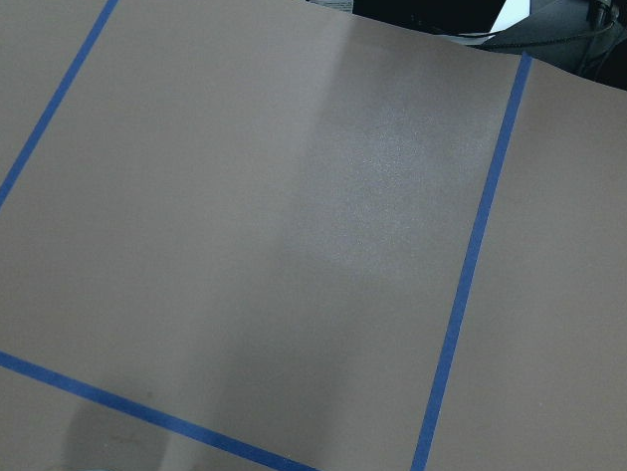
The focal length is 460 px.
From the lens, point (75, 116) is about 0.417 meters away.
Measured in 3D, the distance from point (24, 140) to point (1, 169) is 0.032 meters.
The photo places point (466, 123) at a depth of 0.413 meters.
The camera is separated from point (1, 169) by 0.403 meters.
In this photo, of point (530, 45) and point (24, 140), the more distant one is point (530, 45).
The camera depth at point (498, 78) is 0.426 meters.
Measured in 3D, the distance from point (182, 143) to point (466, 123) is 0.255 meters.
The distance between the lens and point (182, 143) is 0.409 meters.
